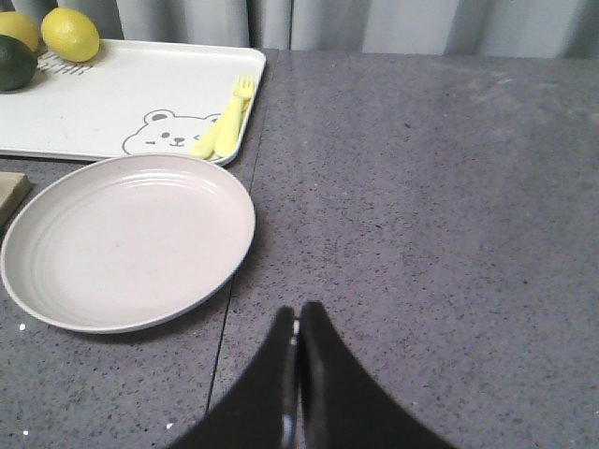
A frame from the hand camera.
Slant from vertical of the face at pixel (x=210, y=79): 90 deg
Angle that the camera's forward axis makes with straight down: 45 deg
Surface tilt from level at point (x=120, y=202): 6 deg
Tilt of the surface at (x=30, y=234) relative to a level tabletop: 40 deg
